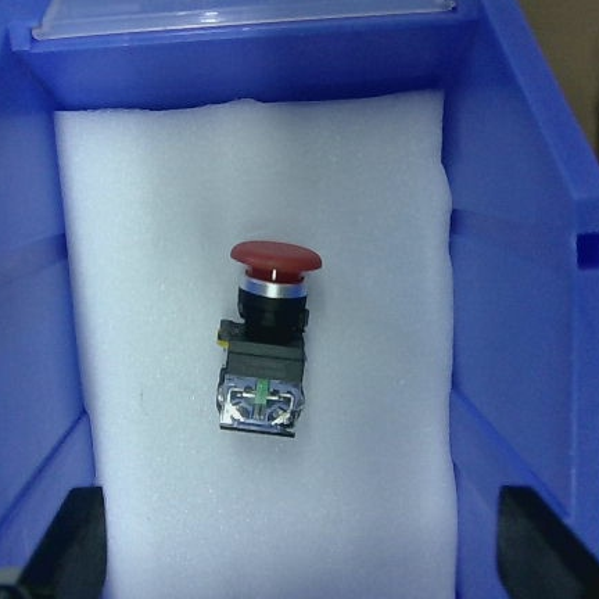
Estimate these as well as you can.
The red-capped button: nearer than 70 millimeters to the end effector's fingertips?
No.

